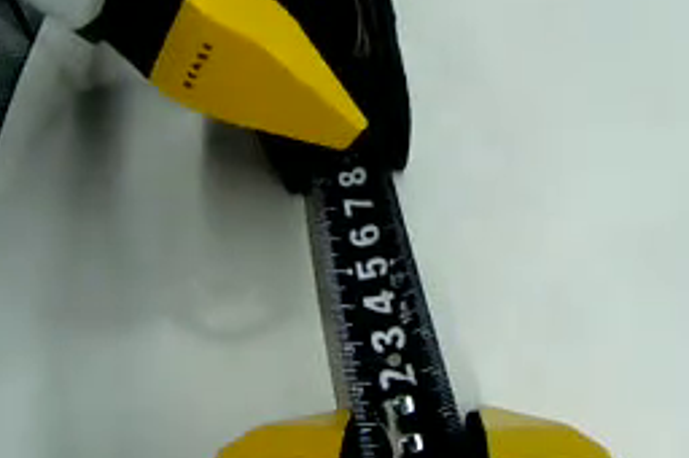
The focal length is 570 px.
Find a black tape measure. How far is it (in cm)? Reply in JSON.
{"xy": [388, 365], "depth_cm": 12.2}
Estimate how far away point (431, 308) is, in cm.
14.3
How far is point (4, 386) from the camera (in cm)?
13.4
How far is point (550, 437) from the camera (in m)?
0.088
